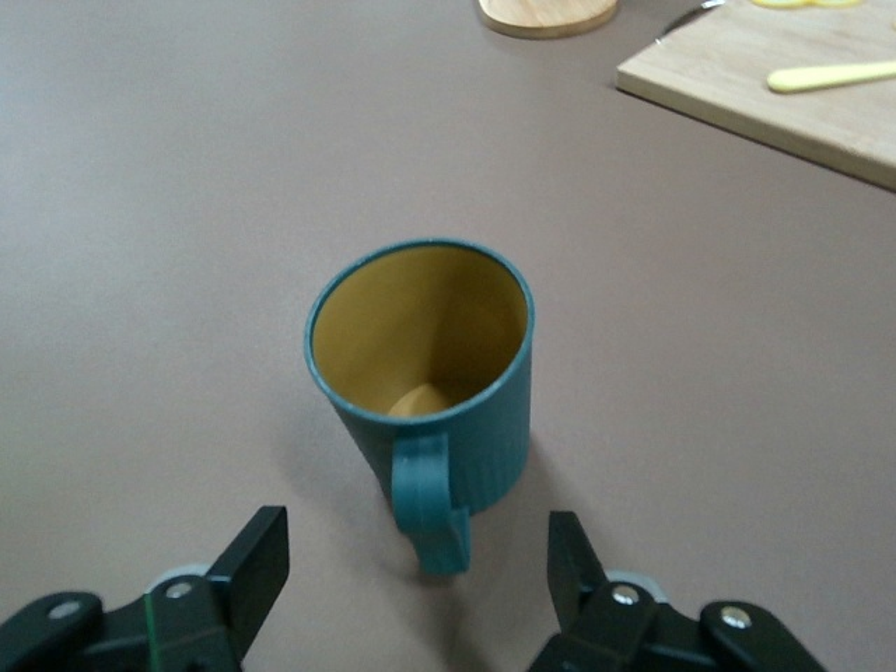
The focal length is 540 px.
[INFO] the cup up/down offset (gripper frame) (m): up: 0.030
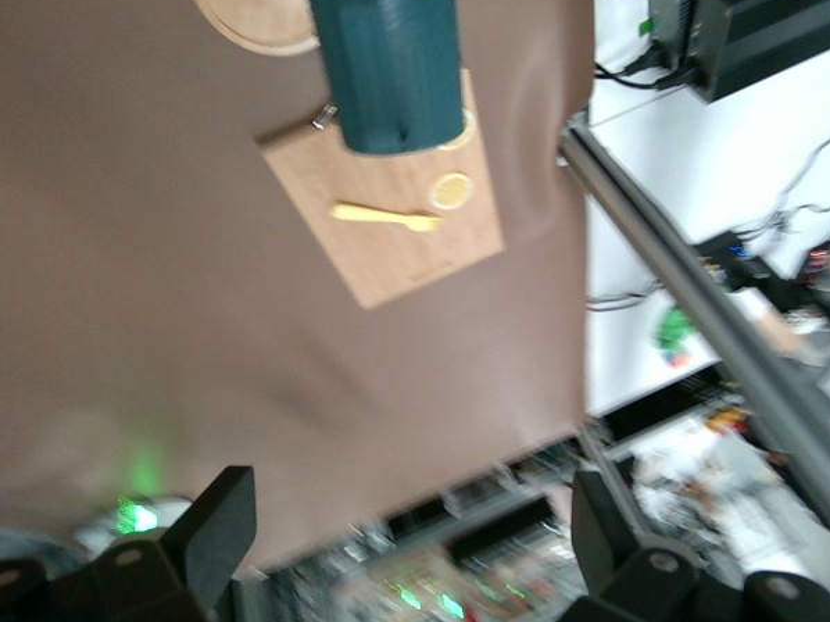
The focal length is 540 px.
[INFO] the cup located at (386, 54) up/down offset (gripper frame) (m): up: 0.171
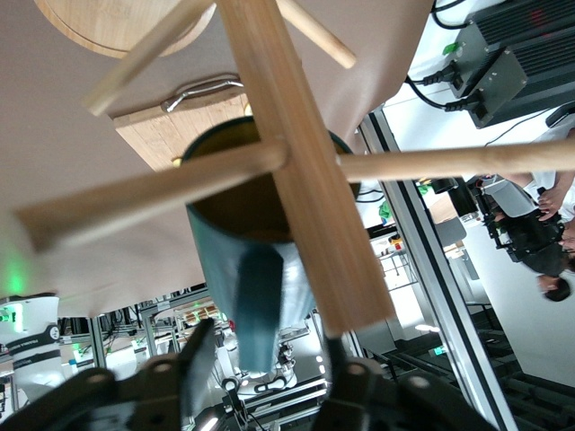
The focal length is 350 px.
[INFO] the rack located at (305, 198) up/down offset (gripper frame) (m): up: 0.073
